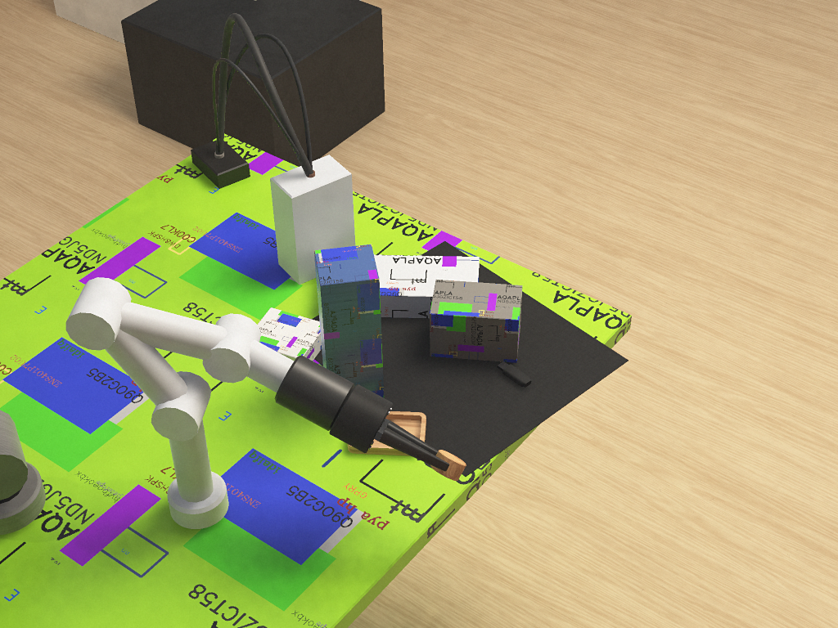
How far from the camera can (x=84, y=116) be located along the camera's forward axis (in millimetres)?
3491

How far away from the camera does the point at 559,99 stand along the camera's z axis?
3.53 metres

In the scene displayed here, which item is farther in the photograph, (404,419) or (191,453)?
(404,419)

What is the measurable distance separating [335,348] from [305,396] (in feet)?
0.70

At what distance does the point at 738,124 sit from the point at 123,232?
1.88 m

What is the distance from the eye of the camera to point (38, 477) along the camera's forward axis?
164.9 centimetres

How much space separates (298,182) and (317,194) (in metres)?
0.03

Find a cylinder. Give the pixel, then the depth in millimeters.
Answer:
(453, 465), 1523 millimeters

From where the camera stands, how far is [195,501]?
1.61 metres

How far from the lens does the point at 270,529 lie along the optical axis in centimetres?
162.8

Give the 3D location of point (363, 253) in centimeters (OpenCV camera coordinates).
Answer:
(-6.8, -7.4, 169.4)

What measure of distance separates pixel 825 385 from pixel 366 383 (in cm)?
129.6

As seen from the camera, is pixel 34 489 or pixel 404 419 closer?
pixel 34 489

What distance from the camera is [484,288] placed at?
6.027ft

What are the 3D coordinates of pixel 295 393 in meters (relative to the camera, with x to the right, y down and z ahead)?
(-0.137, 0.088, 1.515)

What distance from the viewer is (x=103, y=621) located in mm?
1532

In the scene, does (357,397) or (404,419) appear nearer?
(357,397)

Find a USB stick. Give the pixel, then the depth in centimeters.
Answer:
(515,374), 180.7 centimeters

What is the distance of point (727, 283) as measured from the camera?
2.96m
